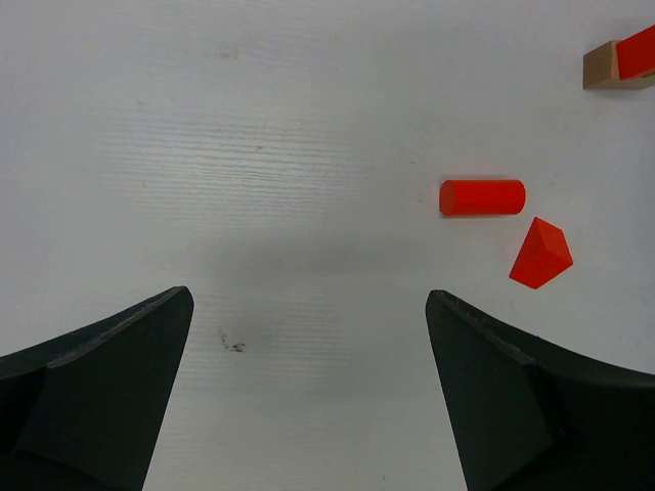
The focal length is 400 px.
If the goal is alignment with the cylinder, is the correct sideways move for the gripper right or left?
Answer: Right.
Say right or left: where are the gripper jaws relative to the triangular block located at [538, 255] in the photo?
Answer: Left.
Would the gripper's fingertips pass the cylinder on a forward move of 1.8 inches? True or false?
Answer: False.
